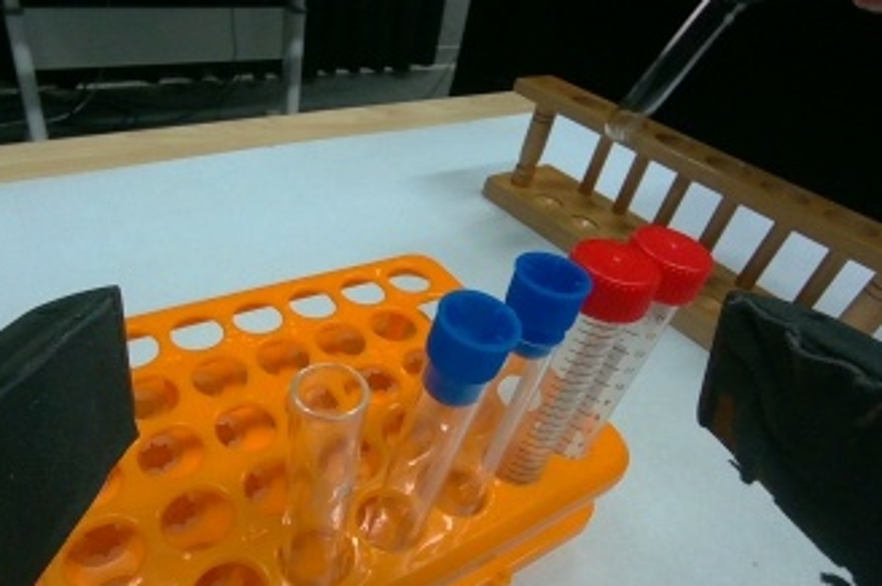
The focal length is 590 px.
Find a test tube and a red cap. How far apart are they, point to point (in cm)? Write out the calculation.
Test tube: at (471, 337), depth ≈ 11.2 cm
Red cap: at (681, 256), depth ≈ 14.3 cm
Gap in the image plane ≈ 6.0 cm
Depth gap = 14.3 - 11.2 = 3.1 cm
Straight-line distance = √(gap in the image plane² + depth gap²) = √(6.0² + 3.1²) = 6.8 cm
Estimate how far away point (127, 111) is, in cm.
190.7
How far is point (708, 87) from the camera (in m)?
1.022
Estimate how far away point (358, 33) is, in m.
2.370
